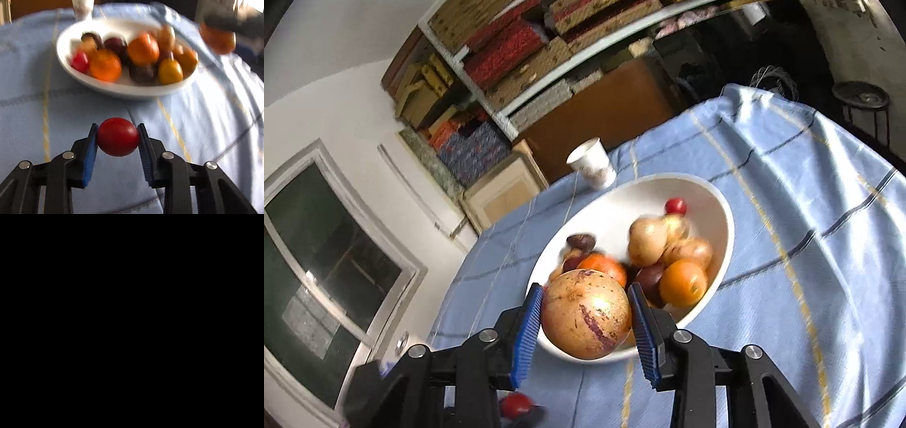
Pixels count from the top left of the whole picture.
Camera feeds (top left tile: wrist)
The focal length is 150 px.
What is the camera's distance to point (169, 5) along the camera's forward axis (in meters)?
1.13

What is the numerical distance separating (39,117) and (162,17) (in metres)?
0.50

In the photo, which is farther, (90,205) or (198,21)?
(198,21)

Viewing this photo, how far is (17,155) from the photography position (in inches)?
4.85

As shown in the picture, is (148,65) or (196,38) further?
(196,38)

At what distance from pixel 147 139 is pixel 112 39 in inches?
6.27

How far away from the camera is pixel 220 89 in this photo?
255 millimetres

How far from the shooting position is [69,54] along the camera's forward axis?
21.7 centimetres

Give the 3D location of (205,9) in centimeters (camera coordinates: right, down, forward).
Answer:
(84.3, -103.3, 120.0)

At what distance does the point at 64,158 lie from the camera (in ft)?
0.24

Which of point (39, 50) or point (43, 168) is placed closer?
point (43, 168)

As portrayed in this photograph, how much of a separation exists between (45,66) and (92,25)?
0.463 ft

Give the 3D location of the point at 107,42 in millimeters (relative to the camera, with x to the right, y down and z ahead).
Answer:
(-35, -93, 196)

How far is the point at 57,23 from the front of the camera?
34.5 cm

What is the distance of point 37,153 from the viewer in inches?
5.22

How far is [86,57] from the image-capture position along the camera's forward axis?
189 mm

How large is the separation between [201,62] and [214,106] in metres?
0.13
